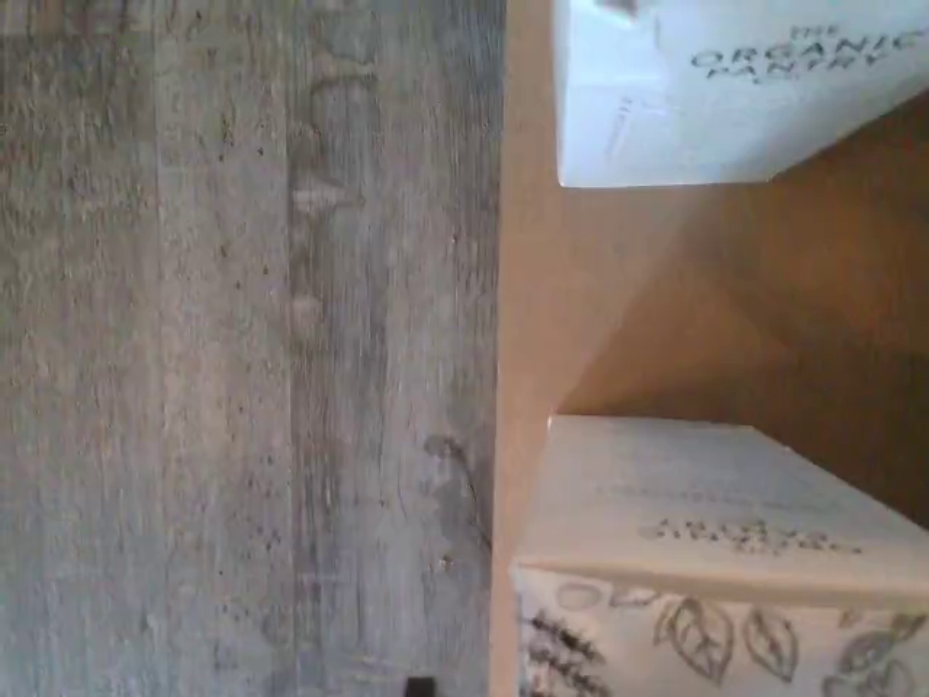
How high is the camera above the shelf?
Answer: Approx. 29.1 centimetres.
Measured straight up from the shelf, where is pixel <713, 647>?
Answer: Approx. 18.9 centimetres.
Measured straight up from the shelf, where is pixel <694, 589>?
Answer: Approx. 18.7 centimetres.
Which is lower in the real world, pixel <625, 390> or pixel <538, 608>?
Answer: Pixel <625, 390>.
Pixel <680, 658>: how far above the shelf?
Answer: Approx. 18.9 centimetres.
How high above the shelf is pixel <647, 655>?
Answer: Approx. 18.9 centimetres.
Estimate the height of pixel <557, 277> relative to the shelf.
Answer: Approx. 0.0 centimetres.
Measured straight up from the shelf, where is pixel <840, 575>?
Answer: Approx. 18.2 centimetres.
